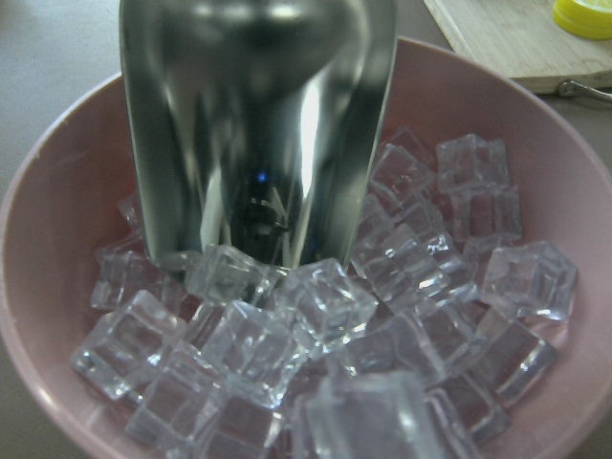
The pink bowl @ (x=58, y=200) has a depth from the camera of 181 millimetres.
The estimated depth of the scoop @ (x=257, y=123) from the camera is 174 millimetres.
For point (x=261, y=23) versus point (x=354, y=406), closer to the camera is point (x=354, y=406).
The range from the camera to point (x=564, y=249) is 183 millimetres.
Judging by eye, point (x=145, y=179) is 176 millimetres from the camera.
